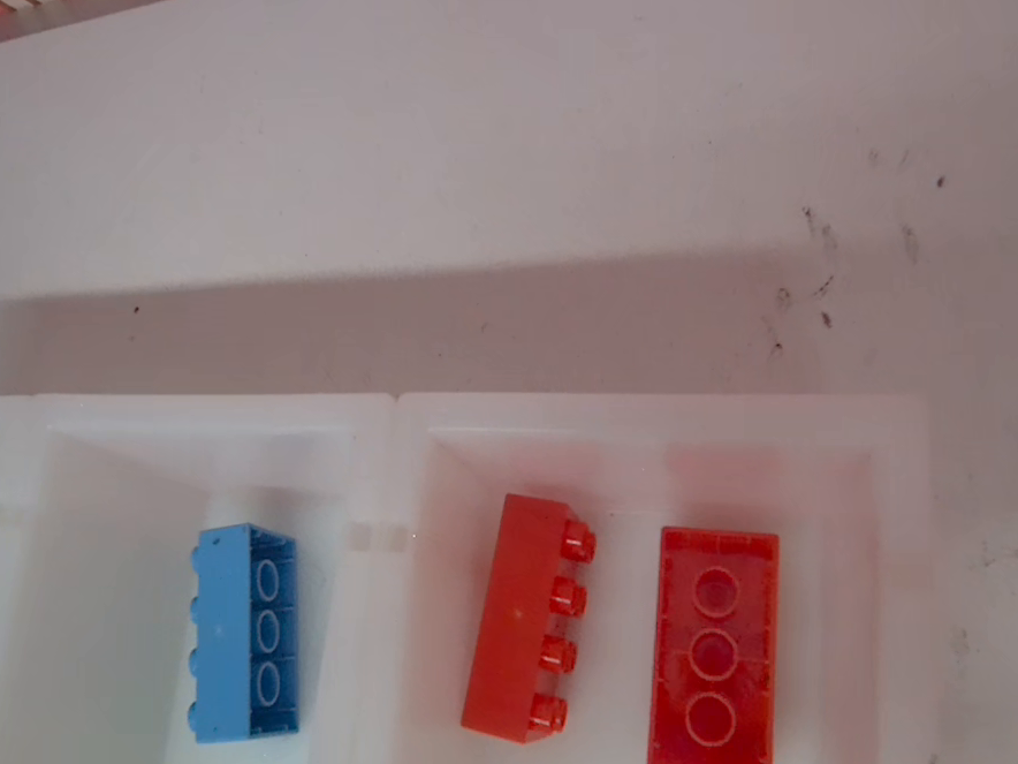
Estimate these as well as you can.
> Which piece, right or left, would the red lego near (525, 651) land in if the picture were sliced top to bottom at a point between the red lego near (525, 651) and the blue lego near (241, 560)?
right
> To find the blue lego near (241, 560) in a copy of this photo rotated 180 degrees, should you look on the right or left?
right
